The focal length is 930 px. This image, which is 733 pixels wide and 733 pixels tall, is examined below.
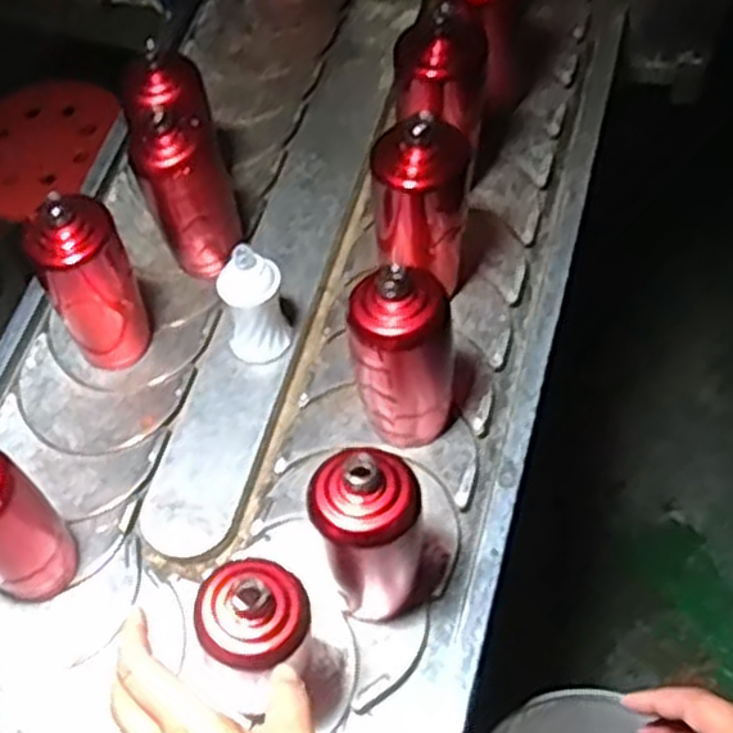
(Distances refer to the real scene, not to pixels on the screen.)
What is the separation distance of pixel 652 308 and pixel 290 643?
1.427 metres

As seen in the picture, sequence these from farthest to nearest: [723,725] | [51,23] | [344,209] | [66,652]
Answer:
[51,23] → [344,209] → [66,652] → [723,725]

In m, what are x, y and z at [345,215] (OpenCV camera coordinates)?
(-0.026, -0.156, 1.026)

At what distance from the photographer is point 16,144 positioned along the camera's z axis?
61.70 inches

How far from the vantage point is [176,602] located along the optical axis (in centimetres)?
77.7

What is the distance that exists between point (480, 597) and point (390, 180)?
0.364 m

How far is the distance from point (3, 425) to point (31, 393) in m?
0.044

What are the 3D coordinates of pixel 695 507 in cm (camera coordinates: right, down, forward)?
(52.6, 23.5, 158.4)

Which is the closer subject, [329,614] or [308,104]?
[329,614]

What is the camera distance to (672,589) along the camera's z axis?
1.540 m

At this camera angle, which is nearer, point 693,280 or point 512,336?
point 512,336

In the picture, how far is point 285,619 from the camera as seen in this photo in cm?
59.8

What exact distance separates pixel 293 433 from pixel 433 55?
364mm

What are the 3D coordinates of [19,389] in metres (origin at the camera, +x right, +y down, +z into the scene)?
(-0.353, 0.022, 0.923)

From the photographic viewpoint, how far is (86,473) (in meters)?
0.868

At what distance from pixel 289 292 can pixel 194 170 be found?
15.2cm

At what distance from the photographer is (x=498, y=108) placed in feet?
3.638

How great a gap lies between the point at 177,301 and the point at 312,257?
0.500 ft

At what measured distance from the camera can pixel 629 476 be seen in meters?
1.607

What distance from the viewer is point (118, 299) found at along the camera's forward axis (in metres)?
0.891

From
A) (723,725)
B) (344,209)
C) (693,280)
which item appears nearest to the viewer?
(723,725)

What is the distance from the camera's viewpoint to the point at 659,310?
1.863 m
